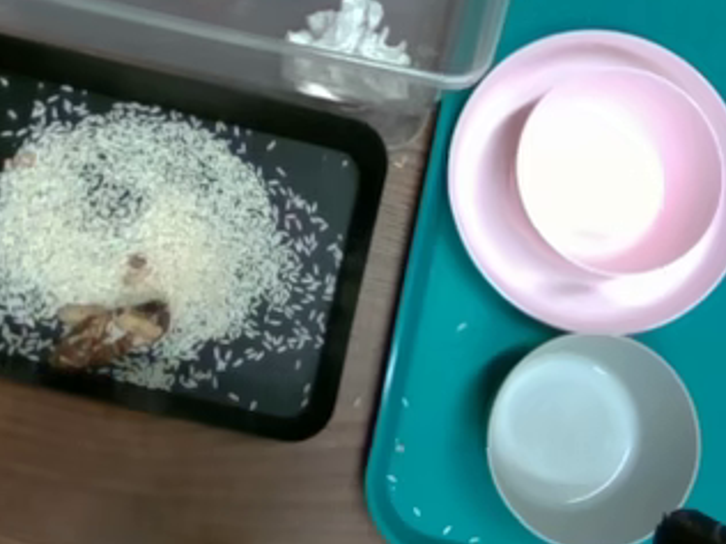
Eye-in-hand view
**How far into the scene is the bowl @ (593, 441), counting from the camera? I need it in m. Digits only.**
0.46

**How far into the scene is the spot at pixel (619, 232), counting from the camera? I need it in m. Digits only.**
0.46

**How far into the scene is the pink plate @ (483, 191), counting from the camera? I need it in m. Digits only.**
0.46

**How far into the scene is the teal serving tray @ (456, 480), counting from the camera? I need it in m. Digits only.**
0.45

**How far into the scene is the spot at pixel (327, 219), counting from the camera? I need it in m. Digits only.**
0.46

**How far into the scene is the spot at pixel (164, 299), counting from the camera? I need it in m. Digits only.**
0.43

